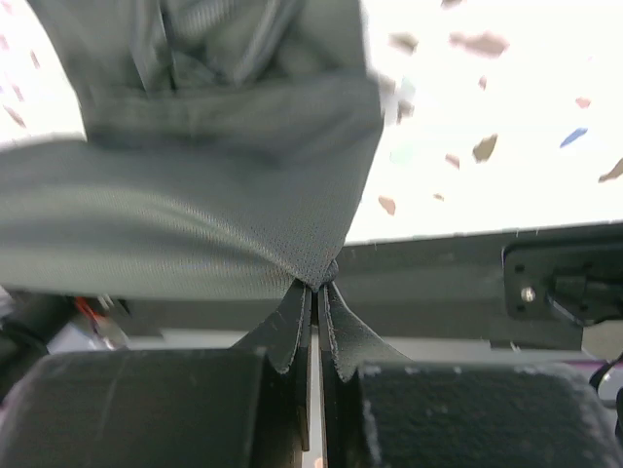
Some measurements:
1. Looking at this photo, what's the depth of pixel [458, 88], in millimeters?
Around 212 millimeters.
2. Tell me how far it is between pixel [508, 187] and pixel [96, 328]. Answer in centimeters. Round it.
Around 52 centimeters.
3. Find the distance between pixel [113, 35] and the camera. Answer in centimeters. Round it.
Around 25 centimeters.
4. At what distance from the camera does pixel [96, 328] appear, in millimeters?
Around 512 millimeters.
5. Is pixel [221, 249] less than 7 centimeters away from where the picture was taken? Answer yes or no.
No.
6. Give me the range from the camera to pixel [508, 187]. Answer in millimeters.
Around 240 millimeters.
